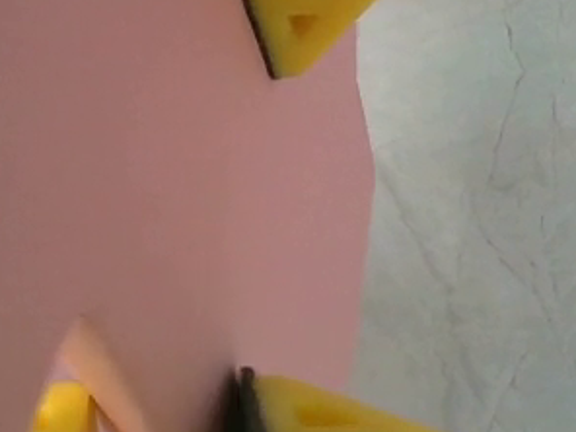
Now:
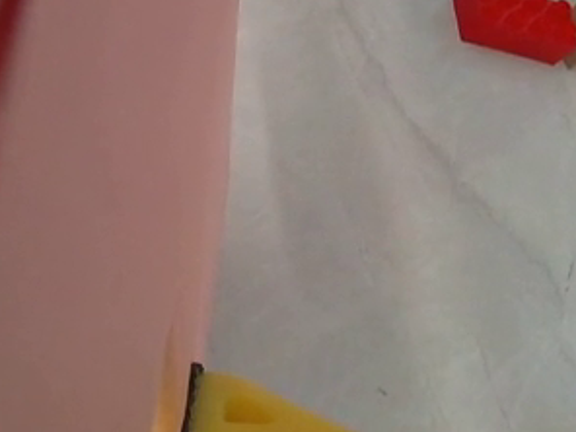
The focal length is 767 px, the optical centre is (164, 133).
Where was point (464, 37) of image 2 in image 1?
out of view
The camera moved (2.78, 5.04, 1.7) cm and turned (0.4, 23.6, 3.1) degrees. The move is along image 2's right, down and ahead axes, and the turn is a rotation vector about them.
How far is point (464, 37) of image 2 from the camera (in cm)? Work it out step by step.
In image 1: out of view, so can't triangulate
Depth by eye ~ 41.8 cm
